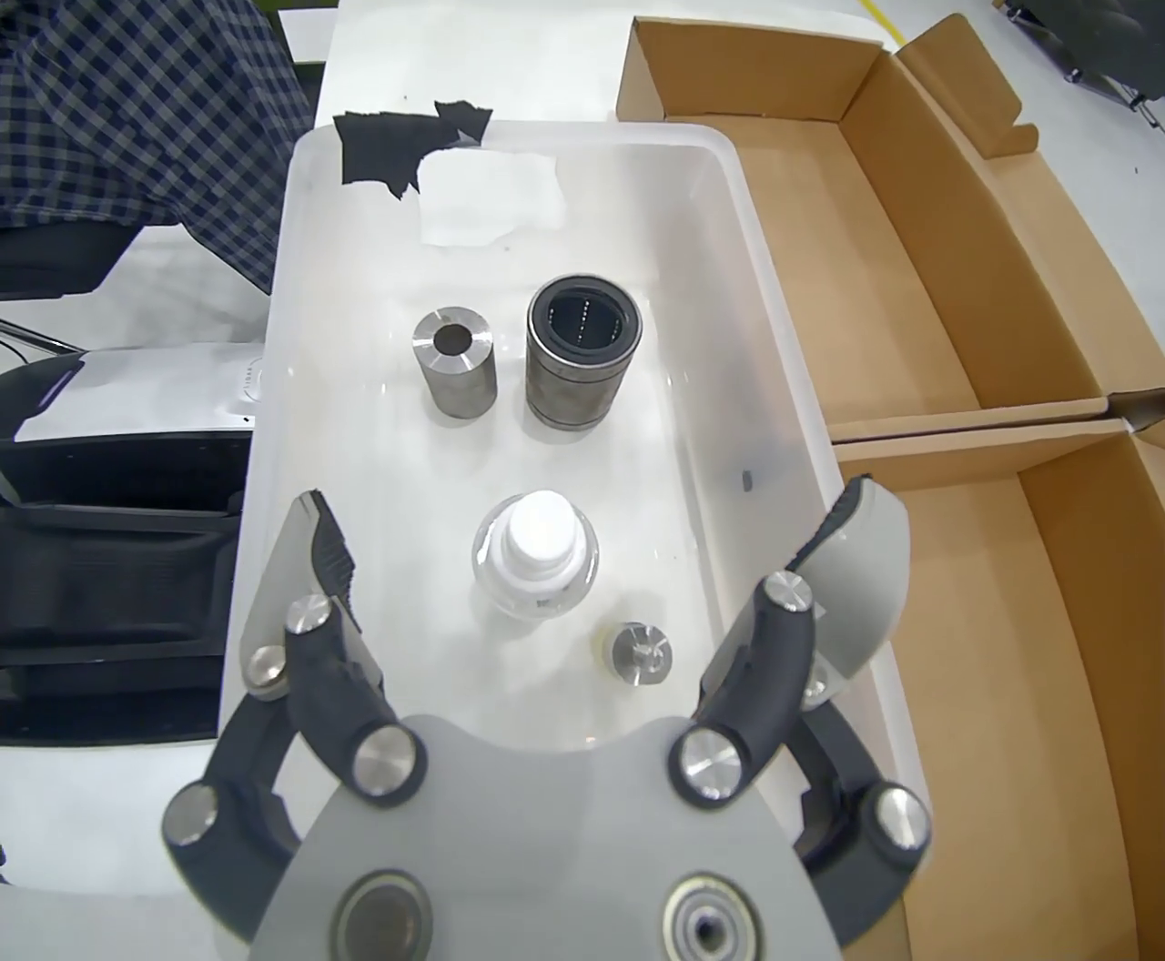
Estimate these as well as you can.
Question: How wide should I open the fingers to get around the smaller steel cylinder at column 455, row 338? Use centimetres. Answer in JSON.
Answer: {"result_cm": 3.5}

Question: Check the length of the smaller steel cylinder at column 455, row 338. Use centimetres. Answer in JSON.
Answer: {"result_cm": 5.8}

Question: Say how far the box at column 985, row 361 is from the smaller steel cylinder at column 455, row 338. Use centimetres. Answer in JSON.
Answer: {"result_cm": 34.2}

